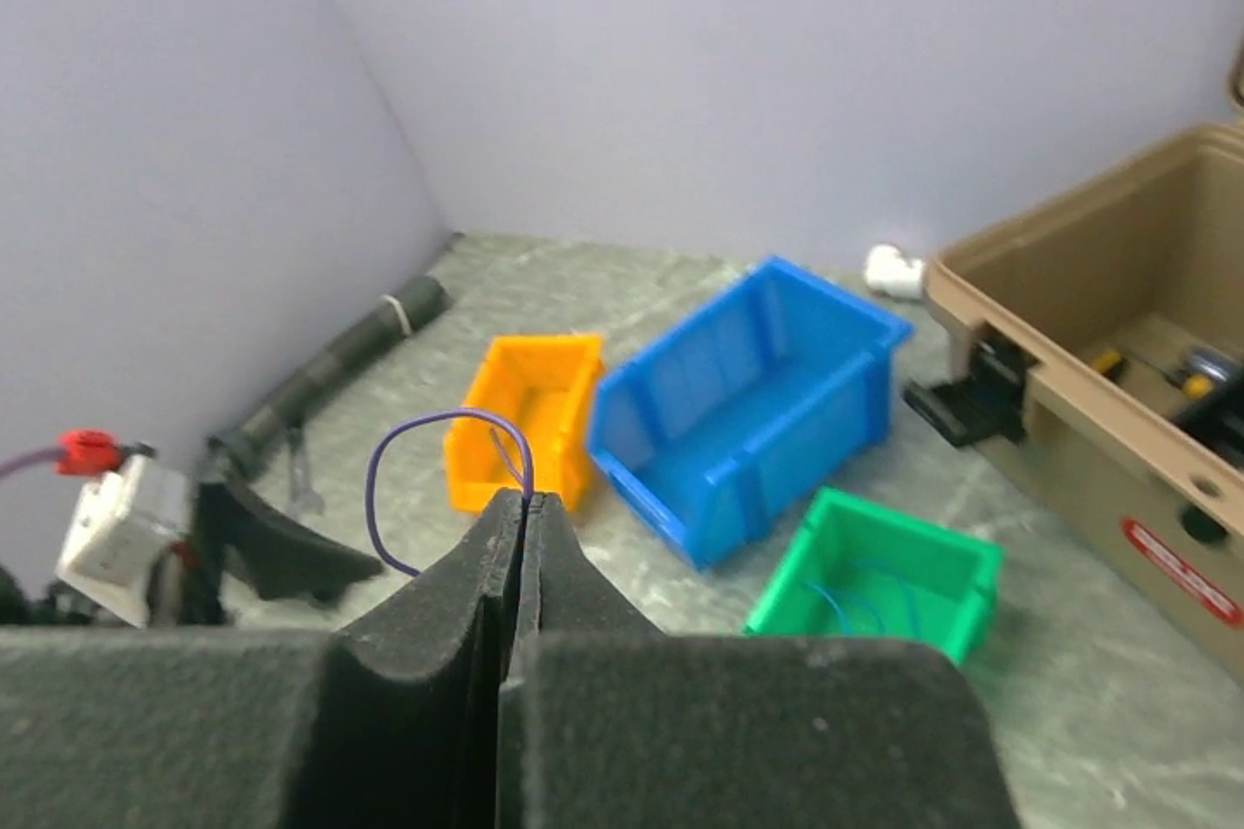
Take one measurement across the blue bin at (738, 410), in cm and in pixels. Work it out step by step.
True size ≈ 25.0 cm
Opposite edges: (629, 501), (871, 302)
Size in the image = √((871 − 629)² + (501 − 302)²) = 313 px
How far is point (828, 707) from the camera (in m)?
0.03
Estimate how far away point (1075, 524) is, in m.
0.52
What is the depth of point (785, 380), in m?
0.71
